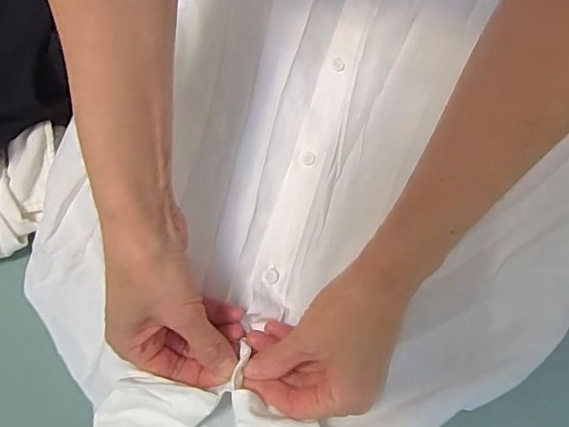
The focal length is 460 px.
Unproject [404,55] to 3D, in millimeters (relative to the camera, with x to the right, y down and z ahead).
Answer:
(107, -140, 396)

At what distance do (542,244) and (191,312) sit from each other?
24.5cm

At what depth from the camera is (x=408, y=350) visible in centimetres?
31.2

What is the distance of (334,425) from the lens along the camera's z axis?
1.010 ft

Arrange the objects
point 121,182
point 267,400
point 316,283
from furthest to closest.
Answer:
point 316,283, point 267,400, point 121,182

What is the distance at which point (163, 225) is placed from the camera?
10.90 inches

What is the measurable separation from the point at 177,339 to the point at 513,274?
242 mm

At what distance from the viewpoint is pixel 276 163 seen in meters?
0.38

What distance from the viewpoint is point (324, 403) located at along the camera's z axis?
0.926 feet

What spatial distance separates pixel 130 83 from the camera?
0.26 meters

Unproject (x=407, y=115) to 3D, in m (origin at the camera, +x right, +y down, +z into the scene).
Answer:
(0.105, -0.083, 0.380)

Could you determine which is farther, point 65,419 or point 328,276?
point 65,419

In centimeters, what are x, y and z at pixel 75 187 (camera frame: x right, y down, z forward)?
(-15.5, -2.0, 36.0)

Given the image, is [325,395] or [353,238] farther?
[353,238]

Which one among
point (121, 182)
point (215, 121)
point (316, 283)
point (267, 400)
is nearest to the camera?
point (121, 182)

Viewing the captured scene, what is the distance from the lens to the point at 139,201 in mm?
265

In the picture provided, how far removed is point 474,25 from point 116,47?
0.31 meters

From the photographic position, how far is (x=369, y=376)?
0.895ft

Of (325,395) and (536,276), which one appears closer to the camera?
(325,395)

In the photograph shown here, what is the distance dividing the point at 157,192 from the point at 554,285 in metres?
0.28

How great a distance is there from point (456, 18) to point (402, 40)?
0.179 feet

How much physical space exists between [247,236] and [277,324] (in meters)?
0.07

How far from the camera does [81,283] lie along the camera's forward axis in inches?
14.14
